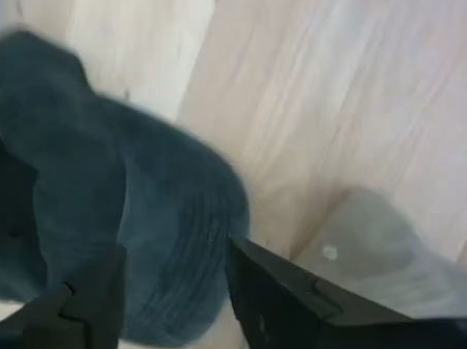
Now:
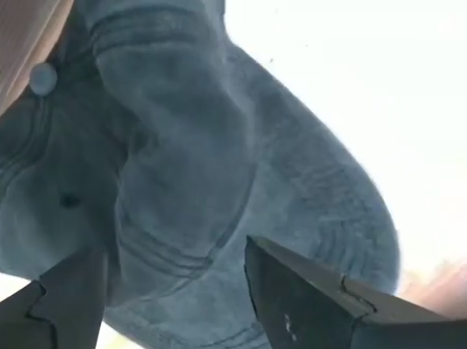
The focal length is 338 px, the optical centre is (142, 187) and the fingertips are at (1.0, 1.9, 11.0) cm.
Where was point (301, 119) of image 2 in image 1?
[156, 129]
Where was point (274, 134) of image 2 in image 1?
[135, 142]
